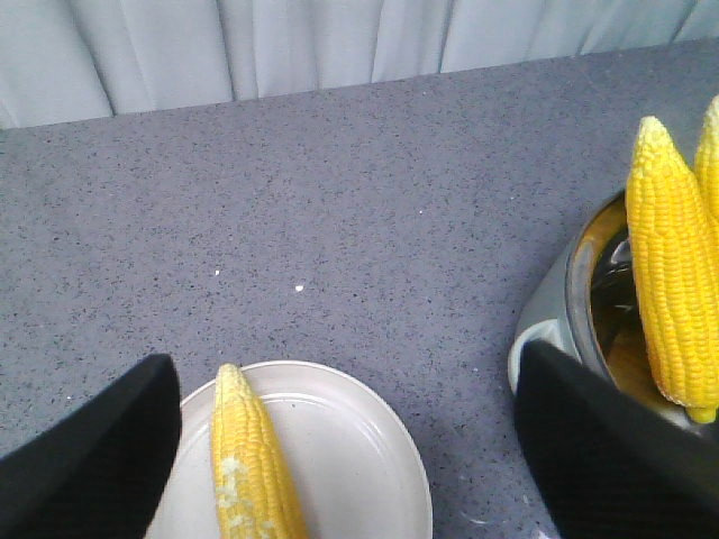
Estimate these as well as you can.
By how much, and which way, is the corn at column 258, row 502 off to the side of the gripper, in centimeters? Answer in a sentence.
The TCP must translate sideways to align with the corn at column 258, row 502, by 4.8 cm to the left.
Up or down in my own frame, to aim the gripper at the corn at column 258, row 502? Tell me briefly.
It's down.
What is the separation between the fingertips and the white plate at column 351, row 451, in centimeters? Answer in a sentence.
From the fingertips, the distance to the white plate at column 351, row 451 comes to 29.3 cm.
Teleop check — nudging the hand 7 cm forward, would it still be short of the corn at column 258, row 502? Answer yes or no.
yes
